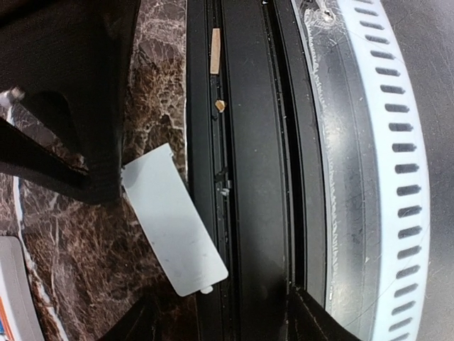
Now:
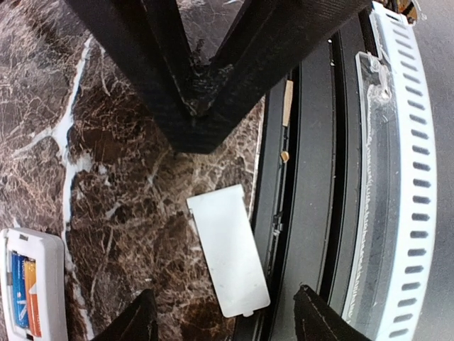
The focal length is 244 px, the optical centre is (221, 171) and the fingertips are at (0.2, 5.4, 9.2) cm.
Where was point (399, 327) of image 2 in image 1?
[405, 283]
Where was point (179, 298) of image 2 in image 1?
[130, 280]
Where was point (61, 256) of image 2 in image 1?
[19, 255]
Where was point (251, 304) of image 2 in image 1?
[205, 277]
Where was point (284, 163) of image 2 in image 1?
[221, 112]
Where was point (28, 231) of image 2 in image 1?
out of view
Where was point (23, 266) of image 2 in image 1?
out of view
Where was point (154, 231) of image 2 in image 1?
[92, 212]
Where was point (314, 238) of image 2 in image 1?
[269, 190]
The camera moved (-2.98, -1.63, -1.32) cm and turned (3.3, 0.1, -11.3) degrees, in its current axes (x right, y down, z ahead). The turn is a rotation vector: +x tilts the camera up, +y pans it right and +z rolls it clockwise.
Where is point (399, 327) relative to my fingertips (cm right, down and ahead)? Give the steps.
Same point in image 1: (405, 283)
Lens distortion: too large to triangulate
Depth by eye ≈ 10.3 cm
Right of the camera ≈ 11.4 cm
Down from the camera ≈ 9.9 cm
From the fingertips = (right, down, depth) − fingertips = (11.4, 9.9, 10.3) − (0.2, 5.4, 9.2) = (11.2, 4.5, 1.1) cm
Would closing now pinch that exact spot? no
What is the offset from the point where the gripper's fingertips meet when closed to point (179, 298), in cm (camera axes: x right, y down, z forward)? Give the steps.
Same point in image 1: (130, 280)
Lens distortion: too large to triangulate
Depth by eye ≈ 10.7 cm
Right of the camera ≈ -2.0 cm
Down from the camera ≈ 6.2 cm
From the fingertips = (right, down, depth) − fingertips = (-2.0, 6.2, 10.7) − (0.2, 5.4, 9.2) = (-2.2, 0.8, 1.5) cm
Would closing now pinch that exact spot? maybe
